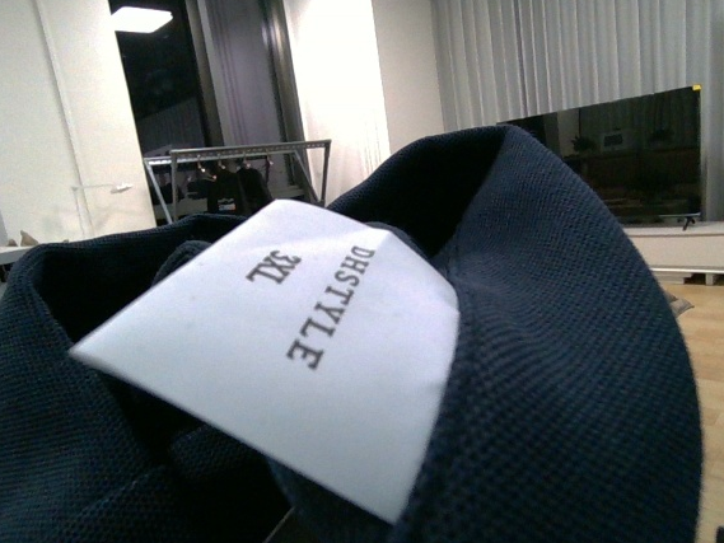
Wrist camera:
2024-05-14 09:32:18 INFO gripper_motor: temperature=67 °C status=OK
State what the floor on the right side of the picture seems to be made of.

The floor seems to be made of light-coloured wood or a wood-look material.

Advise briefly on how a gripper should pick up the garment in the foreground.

Pinch a fold of fabric gently

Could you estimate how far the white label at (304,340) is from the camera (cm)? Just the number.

6.7

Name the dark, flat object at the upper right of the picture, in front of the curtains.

A television

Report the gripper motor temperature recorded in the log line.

67 °C

